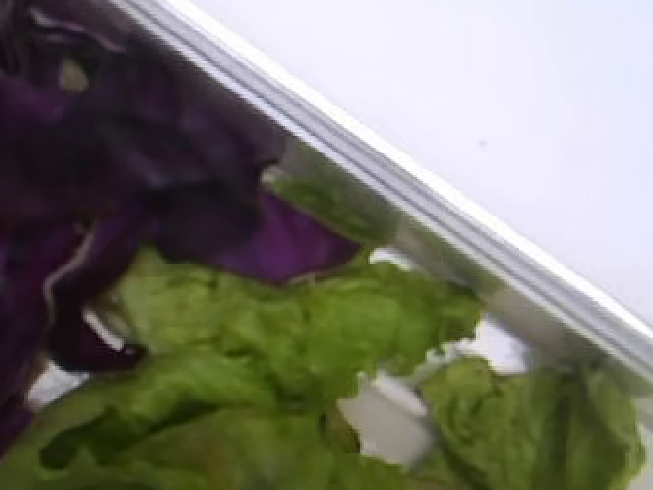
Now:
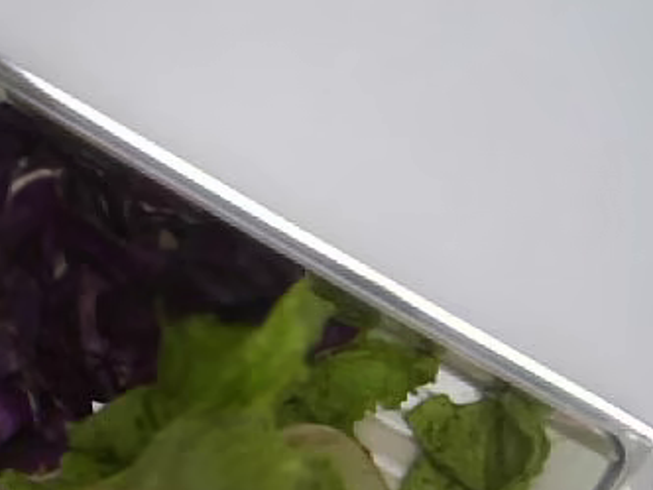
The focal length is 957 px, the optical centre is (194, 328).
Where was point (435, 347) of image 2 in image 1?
[481, 282]
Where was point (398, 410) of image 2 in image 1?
[410, 376]
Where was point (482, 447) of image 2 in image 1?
[533, 444]
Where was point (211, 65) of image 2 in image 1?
out of view
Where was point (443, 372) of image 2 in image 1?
[484, 321]
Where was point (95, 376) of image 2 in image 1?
out of view
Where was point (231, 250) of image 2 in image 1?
[171, 100]
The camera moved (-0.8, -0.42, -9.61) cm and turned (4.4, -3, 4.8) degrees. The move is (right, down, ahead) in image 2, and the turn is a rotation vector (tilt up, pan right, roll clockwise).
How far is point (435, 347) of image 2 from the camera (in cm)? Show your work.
In image 1: (481, 282)
Lens distortion: small
Without the rotation = (481, 282) rotated by (-4.4, 3, -4.8) degrees = (534, 329)
Parallax in x = 534 − 435 = 99 px
Pixels from centre = 534 − 194 = 340 px
Depth = (focal length × move right − pixels from centre × move ahead) / parallax = (957 × (-0.8) − 340 × (-9.61)) / 99 = (-765.6 − (-3267.4)) / 99 = 2501.8 / 99 = 25.3 cm
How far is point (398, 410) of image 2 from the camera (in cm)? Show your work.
In image 1: (410, 376)
Lens distortion: small
Without the rotation = (410, 376) rotated by (-4.4, 3, -4.8) degrees = (471, 430)
Parallax in x = 471 − 398 = 73 px
Pixels from centre = 471 − 194 = 277 px
Depth = (focal length × move right − pixels from centre × move ahead) / parallax = (957 × (-0.8) − 277 × (-9.61)) / 73 = (-765.6 − (-2661.97)) / 73 = 1896.37 / 73 = 26.0 cm
